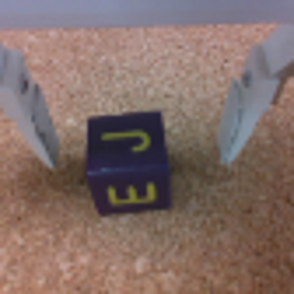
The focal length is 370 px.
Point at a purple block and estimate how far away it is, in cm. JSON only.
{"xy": [127, 166], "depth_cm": 15.2}
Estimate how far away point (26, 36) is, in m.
0.276
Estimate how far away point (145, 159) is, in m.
0.154
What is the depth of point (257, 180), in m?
0.182
